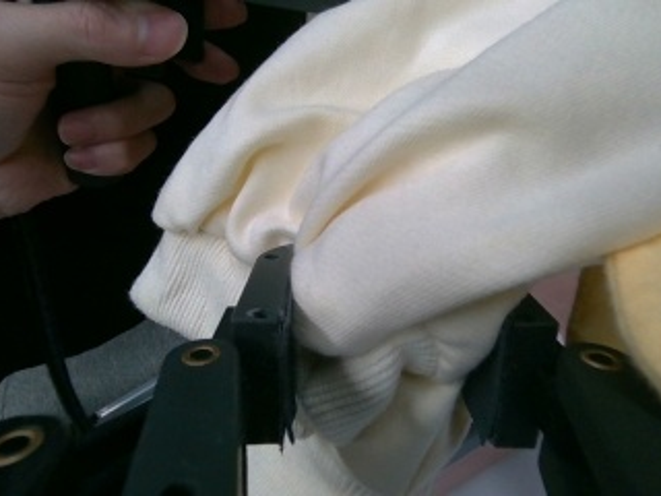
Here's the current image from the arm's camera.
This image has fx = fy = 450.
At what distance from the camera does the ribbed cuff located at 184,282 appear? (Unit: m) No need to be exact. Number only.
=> 0.13
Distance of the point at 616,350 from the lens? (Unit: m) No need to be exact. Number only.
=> 0.07
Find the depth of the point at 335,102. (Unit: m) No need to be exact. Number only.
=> 0.10
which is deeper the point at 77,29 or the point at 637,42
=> point at 77,29
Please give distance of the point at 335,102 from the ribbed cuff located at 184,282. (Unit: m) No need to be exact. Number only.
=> 0.07
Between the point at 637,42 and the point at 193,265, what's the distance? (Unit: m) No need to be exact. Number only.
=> 0.11
